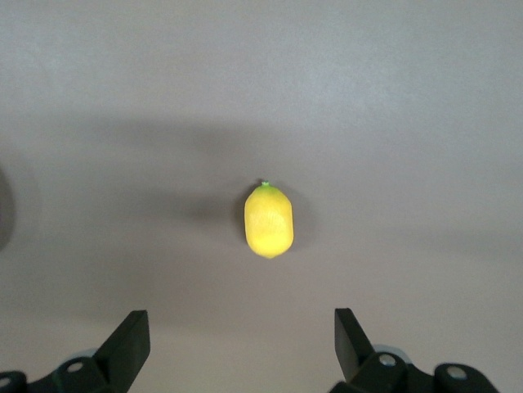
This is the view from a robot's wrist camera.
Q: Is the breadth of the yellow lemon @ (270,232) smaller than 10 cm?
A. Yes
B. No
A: A.
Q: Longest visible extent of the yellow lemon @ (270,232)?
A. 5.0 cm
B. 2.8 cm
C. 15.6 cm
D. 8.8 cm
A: D.
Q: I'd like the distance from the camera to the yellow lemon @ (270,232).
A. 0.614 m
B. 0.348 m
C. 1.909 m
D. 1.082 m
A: B.
